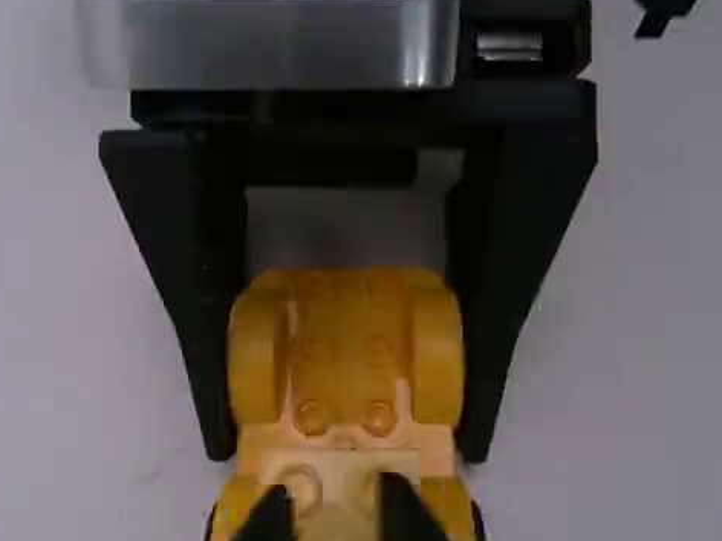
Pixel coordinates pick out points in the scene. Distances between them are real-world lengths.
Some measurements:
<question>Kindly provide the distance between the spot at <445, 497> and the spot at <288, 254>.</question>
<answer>Around 90 millimetres.</answer>
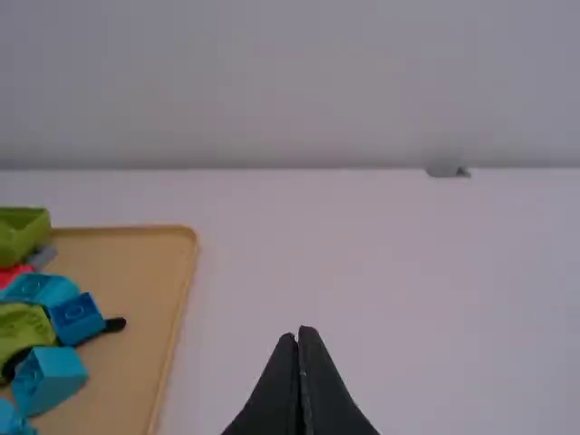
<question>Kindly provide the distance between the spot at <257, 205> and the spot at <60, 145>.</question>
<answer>Around 344 millimetres.</answer>
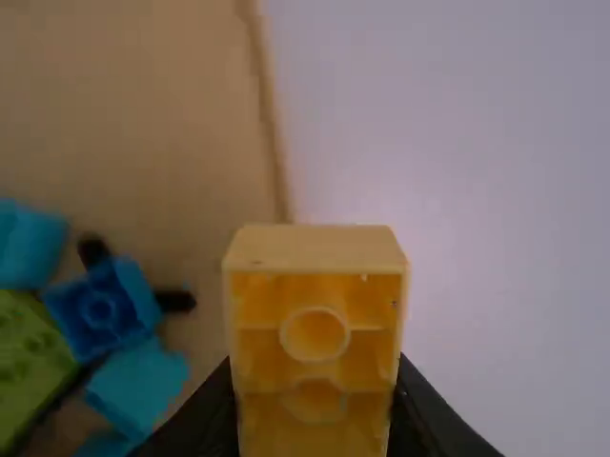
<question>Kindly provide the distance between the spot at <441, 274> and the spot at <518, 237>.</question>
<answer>Around 46 millimetres.</answer>
